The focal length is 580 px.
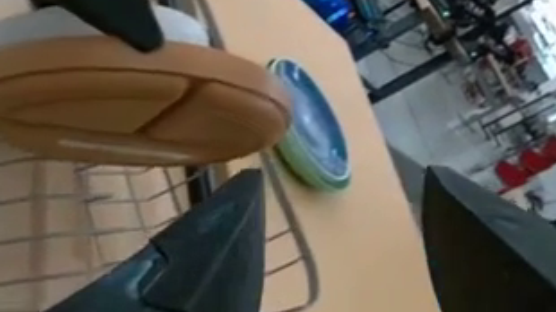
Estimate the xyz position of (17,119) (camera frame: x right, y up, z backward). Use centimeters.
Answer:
(-13.5, 1.9, -30.2)

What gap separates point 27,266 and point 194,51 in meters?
0.258

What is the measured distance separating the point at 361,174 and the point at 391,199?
0.462 ft

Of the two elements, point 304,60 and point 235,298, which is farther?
point 304,60

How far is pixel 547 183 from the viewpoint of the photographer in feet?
15.841

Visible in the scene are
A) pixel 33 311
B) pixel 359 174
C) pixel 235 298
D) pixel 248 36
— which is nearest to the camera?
pixel 235 298

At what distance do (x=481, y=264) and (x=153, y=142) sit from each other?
10.49 inches

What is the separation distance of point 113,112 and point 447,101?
5.059 m

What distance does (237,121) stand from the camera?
31.6cm

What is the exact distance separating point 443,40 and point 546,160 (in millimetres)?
1946

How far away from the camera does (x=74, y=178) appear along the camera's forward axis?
0.523 metres

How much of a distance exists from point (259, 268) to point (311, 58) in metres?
1.214

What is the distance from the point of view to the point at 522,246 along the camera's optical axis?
0.246ft

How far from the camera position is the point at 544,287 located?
0.069 metres

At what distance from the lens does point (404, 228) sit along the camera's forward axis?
4.211 ft

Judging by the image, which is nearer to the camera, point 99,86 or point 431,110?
point 99,86

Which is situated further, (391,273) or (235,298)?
(391,273)

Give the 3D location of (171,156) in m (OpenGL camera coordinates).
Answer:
(-0.065, 0.000, -0.359)

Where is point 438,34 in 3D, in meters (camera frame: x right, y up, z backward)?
(0.995, 0.750, -3.504)

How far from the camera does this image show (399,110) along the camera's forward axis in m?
5.051

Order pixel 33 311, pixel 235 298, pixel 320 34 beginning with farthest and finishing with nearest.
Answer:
pixel 320 34, pixel 33 311, pixel 235 298

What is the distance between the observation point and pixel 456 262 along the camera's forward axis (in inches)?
3.78

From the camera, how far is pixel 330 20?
11.023 ft
